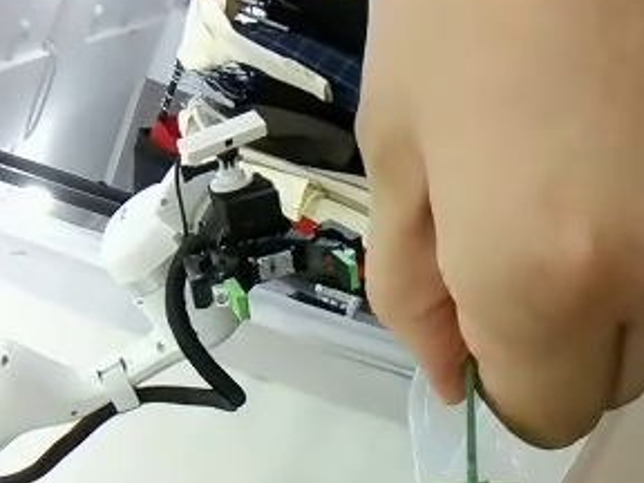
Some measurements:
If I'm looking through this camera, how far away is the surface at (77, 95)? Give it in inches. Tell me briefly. The camera sees the surface at (77, 95) at a depth of 187.9 inches.
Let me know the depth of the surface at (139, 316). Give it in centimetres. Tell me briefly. Seen from the camera, the surface at (139, 316) lies at a depth of 189.4 centimetres.
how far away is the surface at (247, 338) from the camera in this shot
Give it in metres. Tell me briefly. From the lens, the surface at (247, 338) is about 1.994 metres away.
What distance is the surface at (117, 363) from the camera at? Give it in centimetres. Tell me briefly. The range from the camera to the surface at (117, 363) is 84.6 centimetres.
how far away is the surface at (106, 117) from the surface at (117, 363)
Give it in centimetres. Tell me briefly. A string stretched from the surface at (117, 363) to the surface at (106, 117) would measure 501.3 centimetres.
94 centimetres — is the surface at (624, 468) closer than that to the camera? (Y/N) Y
